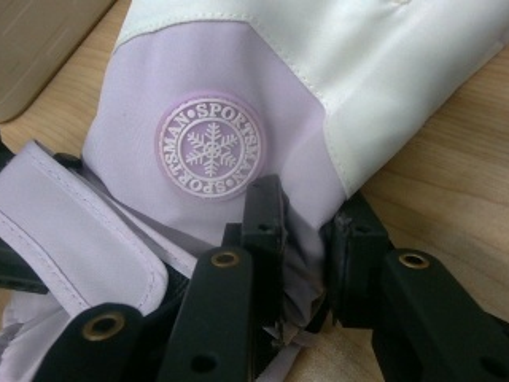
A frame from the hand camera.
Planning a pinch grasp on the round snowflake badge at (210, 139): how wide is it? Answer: Around 2.8 cm, I'd say.
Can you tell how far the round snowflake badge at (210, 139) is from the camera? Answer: 9.2 cm from the camera.
